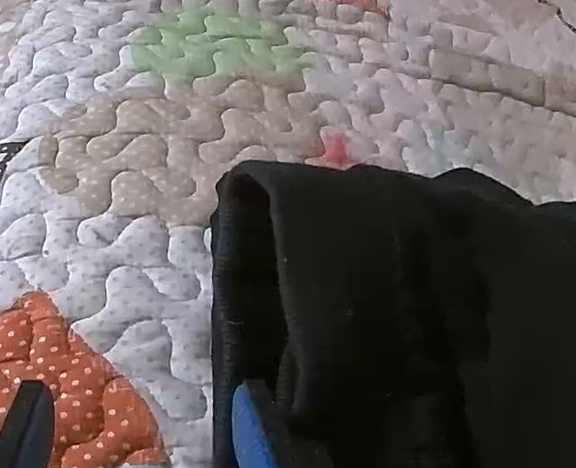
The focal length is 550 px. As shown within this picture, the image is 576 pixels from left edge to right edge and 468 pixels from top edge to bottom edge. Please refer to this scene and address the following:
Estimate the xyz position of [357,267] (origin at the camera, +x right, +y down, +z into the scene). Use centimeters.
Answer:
(1.8, 0.8, 13.9)

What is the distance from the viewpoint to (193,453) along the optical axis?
0.508 feet

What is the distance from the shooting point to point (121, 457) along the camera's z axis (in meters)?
0.15

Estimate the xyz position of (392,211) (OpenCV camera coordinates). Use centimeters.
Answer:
(3.0, -0.6, 15.4)

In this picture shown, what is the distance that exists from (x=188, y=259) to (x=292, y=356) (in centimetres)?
8.1

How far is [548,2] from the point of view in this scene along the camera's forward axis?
0.46m

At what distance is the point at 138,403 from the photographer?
0.16m

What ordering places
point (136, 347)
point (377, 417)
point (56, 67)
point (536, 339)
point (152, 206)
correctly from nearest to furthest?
point (377, 417) < point (536, 339) < point (136, 347) < point (152, 206) < point (56, 67)

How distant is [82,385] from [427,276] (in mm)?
108

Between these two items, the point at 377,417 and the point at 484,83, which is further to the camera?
the point at 484,83

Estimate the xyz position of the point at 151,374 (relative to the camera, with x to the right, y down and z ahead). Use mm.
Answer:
(-42, 45, 166)

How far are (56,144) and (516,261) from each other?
0.18 m

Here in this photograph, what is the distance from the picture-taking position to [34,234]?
0.613 feet

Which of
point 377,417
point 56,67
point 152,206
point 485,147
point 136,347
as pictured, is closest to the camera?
point 377,417

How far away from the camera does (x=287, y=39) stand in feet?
0.97

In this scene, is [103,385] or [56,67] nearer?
[103,385]

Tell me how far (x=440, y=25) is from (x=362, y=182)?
0.23 meters

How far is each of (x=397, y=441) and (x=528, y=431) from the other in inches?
1.61

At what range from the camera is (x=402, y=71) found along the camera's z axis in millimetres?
313

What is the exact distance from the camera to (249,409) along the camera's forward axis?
0.355 ft

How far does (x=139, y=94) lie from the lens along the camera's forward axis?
23.9 centimetres

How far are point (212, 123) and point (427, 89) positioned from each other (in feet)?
0.48

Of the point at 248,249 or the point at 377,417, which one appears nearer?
the point at 377,417
